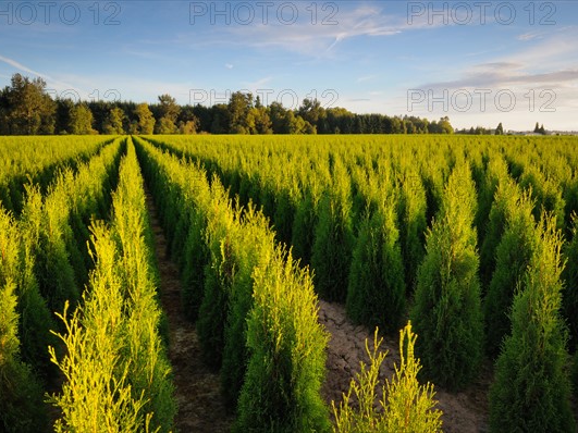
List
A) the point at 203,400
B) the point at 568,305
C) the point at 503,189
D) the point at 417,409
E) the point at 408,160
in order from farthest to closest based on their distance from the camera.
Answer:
the point at 408,160 → the point at 503,189 → the point at 568,305 → the point at 203,400 → the point at 417,409

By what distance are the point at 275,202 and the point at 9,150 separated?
20.9 meters

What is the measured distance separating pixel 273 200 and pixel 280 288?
8.41 meters

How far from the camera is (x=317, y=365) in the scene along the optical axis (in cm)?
391

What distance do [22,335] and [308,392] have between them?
412cm

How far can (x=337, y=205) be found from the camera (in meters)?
8.45

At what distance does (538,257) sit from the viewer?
5120 mm

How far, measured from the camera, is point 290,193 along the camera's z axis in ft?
35.8

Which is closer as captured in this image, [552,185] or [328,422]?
[328,422]

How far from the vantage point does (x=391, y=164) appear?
54.9ft

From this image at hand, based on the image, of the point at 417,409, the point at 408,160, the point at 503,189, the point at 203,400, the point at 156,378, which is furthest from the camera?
the point at 408,160

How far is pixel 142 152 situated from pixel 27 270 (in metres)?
30.8

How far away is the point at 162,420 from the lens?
3706mm

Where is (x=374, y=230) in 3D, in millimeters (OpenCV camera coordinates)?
(1549, 245, 6996)

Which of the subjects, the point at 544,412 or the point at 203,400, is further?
the point at 203,400

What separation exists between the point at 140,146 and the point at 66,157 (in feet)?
55.8

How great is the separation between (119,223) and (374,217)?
437 cm

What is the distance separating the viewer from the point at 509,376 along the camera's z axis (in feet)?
14.2

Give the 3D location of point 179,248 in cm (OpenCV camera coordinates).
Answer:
(-287, 84, 1023)

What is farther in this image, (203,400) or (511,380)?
(203,400)

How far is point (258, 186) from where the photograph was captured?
13.5 meters

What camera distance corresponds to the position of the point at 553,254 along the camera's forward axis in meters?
4.57

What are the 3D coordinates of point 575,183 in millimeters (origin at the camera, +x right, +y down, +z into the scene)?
(8350, -968, 11225)
